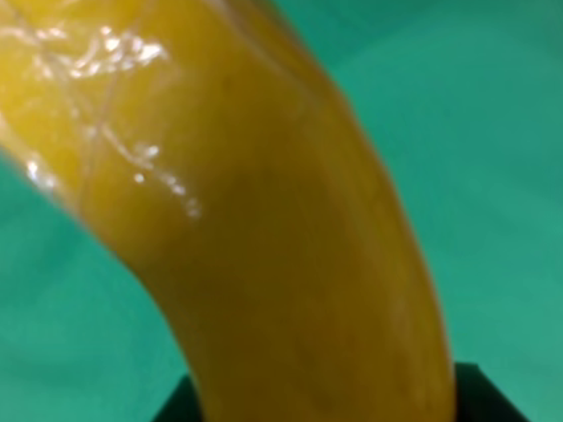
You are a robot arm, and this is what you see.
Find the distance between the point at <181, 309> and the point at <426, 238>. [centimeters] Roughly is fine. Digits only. 26
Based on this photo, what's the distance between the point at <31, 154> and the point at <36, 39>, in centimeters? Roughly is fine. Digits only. 1
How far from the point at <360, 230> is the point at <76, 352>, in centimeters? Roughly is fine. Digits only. 28
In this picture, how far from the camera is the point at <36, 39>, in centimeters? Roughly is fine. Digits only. 8
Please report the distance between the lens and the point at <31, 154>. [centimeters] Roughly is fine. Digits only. 8
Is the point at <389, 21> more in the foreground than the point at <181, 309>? No
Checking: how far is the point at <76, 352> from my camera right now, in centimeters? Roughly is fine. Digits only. 35
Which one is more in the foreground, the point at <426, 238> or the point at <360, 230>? point at <360, 230>
